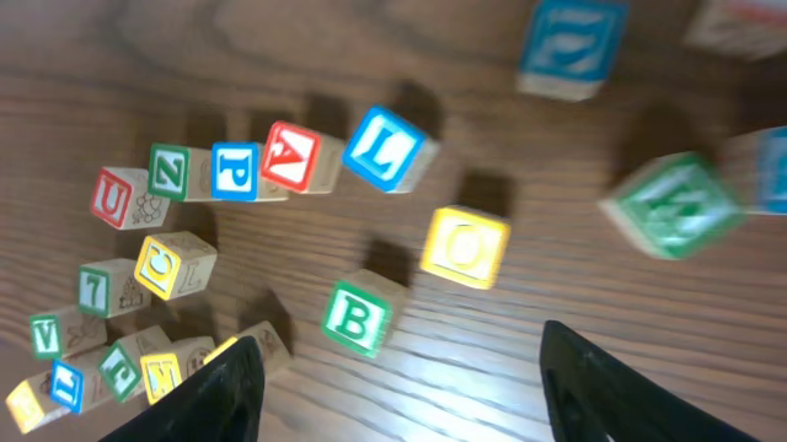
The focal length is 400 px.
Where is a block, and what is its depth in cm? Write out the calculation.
Pixel: (391, 151)
Edge pixels: (370, 182), (408, 123)
Apparent span = √((408 - 370)² + (182 - 123)²) = 70 px
True span ≈ 3.2 cm
Distance = focal length × true span / apparent span = 400 × 3.2 / 70 = 18.3 cm
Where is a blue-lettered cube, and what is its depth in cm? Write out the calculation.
Pixel: (574, 36)
Edge pixels: (528, 39), (614, 56)
Apparent span = √((614 - 528)² + (56 - 39)²) = 88 px
True span ≈ 3.3 cm
Distance = focal length × true span / apparent span = 400 × 3.3 / 88 = 15.0 cm
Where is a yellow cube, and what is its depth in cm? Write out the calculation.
Pixel: (469, 233)
Edge pixels: (429, 236), (502, 257)
Apparent span = √((502 - 429)² + (257 - 236)²) = 76 px
True span ≈ 3.2 cm
Distance = focal length × true span / apparent span = 400 × 3.2 / 76 = 16.8 cm
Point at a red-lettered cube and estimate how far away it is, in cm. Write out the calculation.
Pixel: (124, 204)
Edge pixels: (129, 229), (131, 169)
Apparent span = √((131 - 129)² + (229 - 169)²) = 60 px
True span ≈ 3.8 cm
Distance = focal length × true span / apparent span = 400 × 3.8 / 60 = 25.3 cm
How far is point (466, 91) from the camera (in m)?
0.198
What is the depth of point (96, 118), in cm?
28.6
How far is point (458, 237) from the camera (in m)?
0.173
